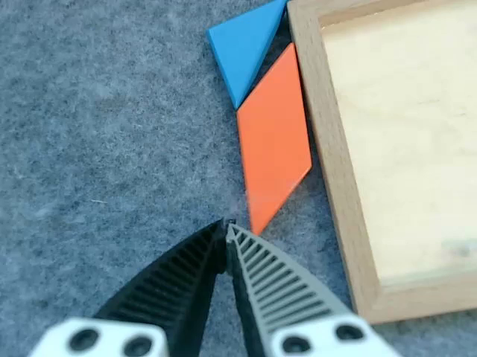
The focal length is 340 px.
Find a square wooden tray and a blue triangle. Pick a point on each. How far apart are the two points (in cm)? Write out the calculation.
Square wooden tray: at (388, 67), depth ≈ 12.5 cm
Blue triangle: at (241, 41), depth ≈ 12.8 cm
Difference across the image ≈ 5.6 cm
Depth difference = 12.8 - 12.5 = 0.3 cm
Straight-line distance = sqrt(difference across the image^2 + depth difference^2) = sqrt(5.6^2 + 0.3^2) = 5.6 cm
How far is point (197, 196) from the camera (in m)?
0.133
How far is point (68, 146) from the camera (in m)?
0.140
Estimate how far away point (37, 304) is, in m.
0.137
